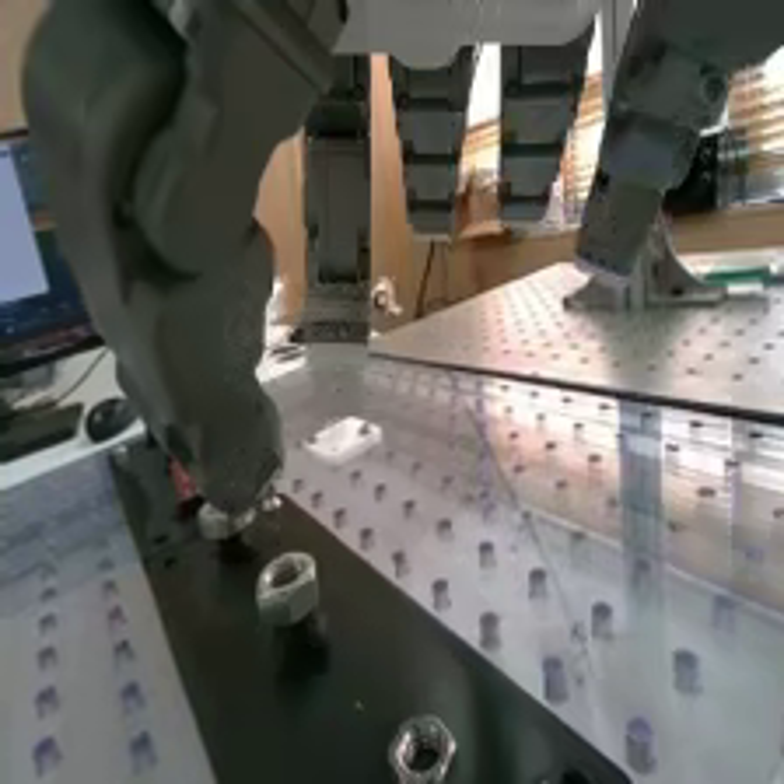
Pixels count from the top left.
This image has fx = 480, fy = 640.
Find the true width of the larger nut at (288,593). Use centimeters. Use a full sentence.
The breadth of the larger nut at (288,593) is about 1.9 centimeters.
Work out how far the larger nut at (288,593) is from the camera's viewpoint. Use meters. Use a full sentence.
The larger nut at (288,593) appears at a camera distance of 0.147 meters.
